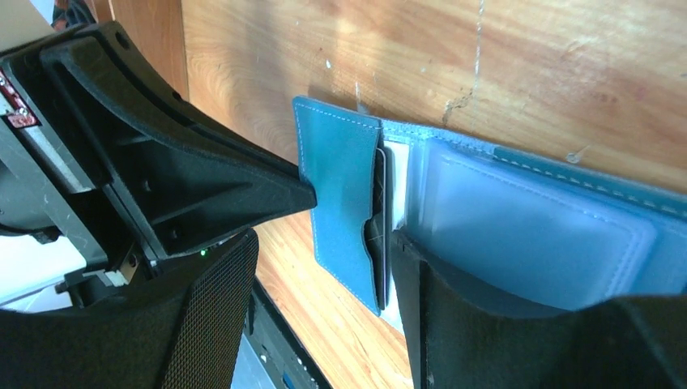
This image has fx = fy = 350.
Should the end effector go left or right so it's aligned with the credit card at <394, 167>? -> It's right for the credit card at <394, 167>.
how far do I still have to push forward to be even with the credit card at <394, 167> -> About 11 millimeters along the axis.
